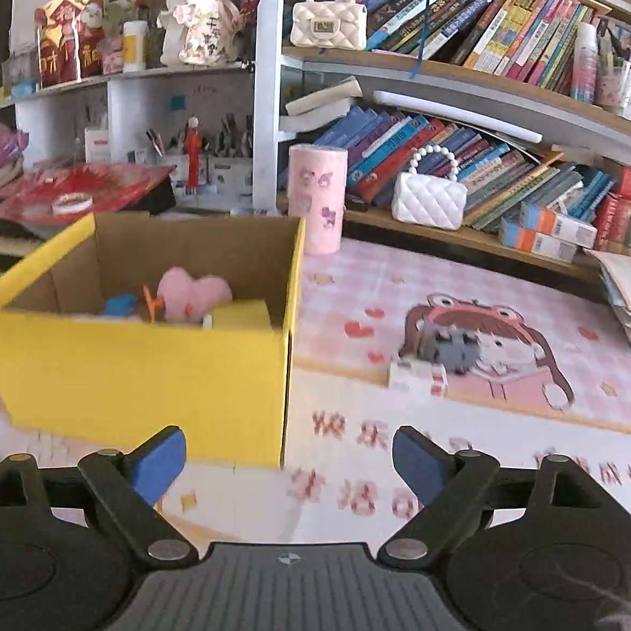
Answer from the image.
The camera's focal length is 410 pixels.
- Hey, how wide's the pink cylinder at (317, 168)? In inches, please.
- 3.3 in.
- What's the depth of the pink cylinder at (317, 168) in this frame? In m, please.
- 0.538 m.
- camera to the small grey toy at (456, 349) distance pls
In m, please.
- 0.368 m.
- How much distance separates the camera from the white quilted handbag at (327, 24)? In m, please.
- 0.508 m.
